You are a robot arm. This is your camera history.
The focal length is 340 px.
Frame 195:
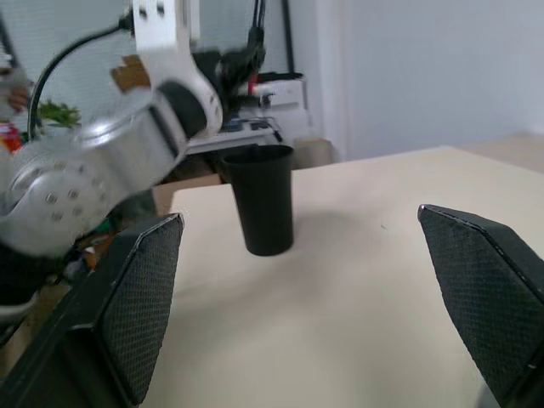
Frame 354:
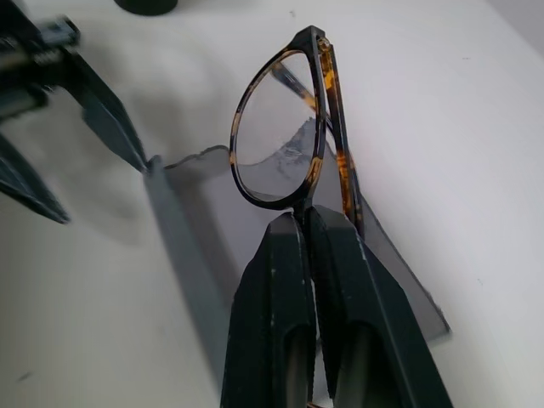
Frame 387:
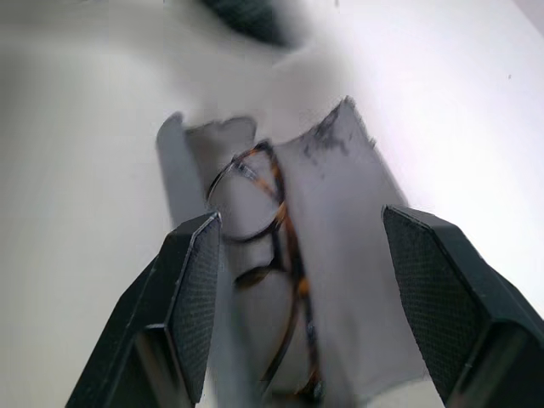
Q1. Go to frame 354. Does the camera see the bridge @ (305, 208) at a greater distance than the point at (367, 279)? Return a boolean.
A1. true

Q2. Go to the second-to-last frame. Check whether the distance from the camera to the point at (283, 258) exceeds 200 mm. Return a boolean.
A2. false

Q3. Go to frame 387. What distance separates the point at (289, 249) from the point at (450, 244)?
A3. around 121 mm

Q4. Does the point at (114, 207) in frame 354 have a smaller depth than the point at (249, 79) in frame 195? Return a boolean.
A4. true

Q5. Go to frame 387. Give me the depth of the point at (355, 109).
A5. around 256 mm

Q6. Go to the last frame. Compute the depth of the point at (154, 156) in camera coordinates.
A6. around 195 mm

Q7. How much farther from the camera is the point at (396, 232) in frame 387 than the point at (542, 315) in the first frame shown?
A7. 38 mm

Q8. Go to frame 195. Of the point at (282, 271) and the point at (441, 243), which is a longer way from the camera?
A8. the point at (282, 271)

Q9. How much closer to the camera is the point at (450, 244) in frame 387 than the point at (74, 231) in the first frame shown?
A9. 151 mm

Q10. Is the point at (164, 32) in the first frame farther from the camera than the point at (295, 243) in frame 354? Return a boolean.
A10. true

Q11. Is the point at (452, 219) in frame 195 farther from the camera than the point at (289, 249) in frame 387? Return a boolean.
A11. false

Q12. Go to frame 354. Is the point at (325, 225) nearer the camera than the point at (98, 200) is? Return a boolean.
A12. true

